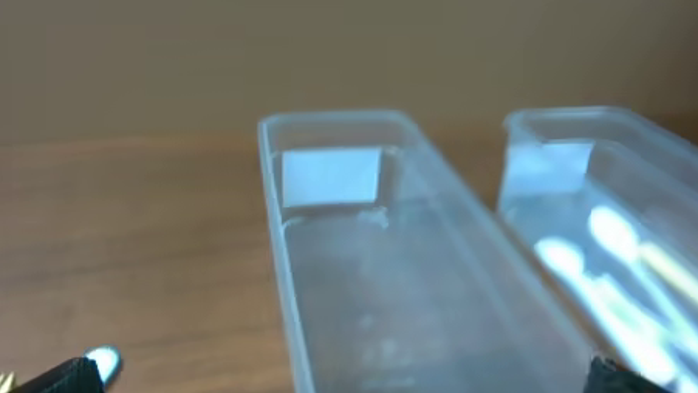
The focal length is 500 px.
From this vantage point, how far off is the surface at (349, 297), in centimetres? about 38.2 cm
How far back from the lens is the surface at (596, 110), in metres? about 0.485 m
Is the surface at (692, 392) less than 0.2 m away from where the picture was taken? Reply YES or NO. NO
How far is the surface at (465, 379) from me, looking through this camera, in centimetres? about 32.3 cm
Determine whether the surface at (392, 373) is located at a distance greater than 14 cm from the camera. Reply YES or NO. YES
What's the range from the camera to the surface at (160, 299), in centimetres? about 36.9 cm
